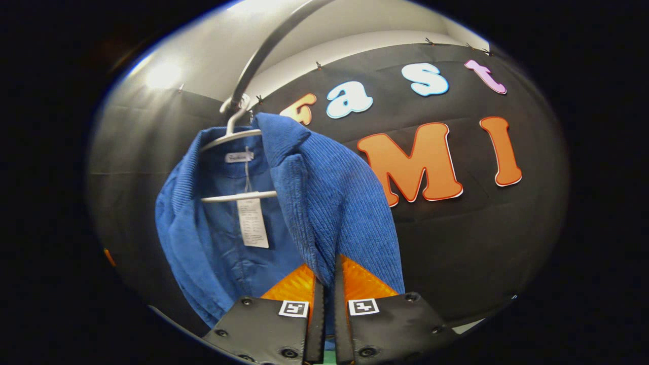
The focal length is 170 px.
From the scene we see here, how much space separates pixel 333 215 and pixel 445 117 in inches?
23.59

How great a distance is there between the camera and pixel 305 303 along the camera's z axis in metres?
0.063

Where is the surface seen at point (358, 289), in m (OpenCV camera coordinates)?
(0.021, 0.075, 0.083)

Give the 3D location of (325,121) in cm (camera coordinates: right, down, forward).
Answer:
(-0.3, -34.9, 71.0)

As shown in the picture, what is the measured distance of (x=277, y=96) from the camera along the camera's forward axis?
943 millimetres

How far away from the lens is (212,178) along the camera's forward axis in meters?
0.212

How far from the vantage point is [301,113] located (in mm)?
796

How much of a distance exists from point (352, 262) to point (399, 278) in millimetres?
60

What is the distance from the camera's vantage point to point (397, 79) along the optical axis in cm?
50.7

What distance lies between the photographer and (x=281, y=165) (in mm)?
141

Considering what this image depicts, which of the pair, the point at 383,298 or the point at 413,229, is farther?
the point at 413,229

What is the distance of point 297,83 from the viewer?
84.6cm

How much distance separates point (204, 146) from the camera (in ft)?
0.640

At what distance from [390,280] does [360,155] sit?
552 mm

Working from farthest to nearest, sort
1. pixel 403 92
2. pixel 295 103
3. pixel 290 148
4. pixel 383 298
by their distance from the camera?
pixel 295 103 → pixel 403 92 → pixel 290 148 → pixel 383 298

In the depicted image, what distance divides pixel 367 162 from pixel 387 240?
1.635 ft

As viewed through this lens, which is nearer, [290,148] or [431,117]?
[290,148]

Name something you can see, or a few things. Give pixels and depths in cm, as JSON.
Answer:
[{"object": "paper tag", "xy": [252, 223], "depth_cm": 21.2}, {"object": "jacket", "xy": [329, 197], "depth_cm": 14.6}]
